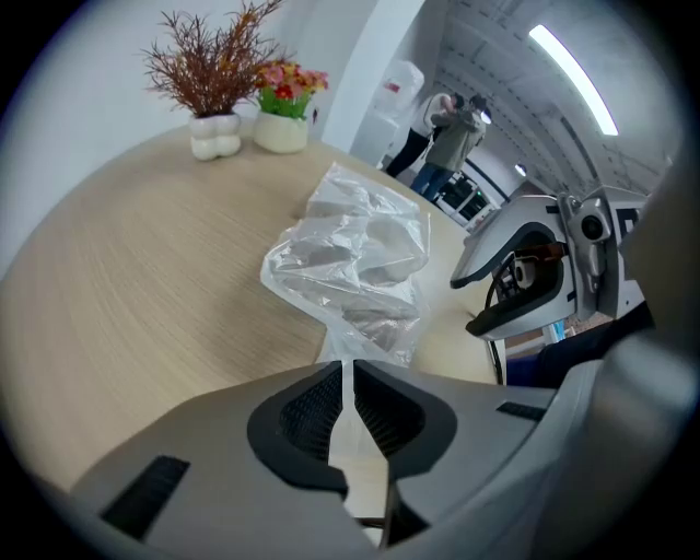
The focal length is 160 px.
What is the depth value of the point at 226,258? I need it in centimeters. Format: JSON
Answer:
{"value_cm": 15.1}
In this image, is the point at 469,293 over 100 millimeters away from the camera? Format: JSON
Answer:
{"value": true}
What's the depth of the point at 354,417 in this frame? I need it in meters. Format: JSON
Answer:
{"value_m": 0.117}
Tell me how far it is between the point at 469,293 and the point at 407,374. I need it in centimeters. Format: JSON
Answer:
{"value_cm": 26.4}
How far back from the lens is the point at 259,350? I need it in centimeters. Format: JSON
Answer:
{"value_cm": 12.2}
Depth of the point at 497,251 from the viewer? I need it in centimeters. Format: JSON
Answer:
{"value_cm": 8.5}
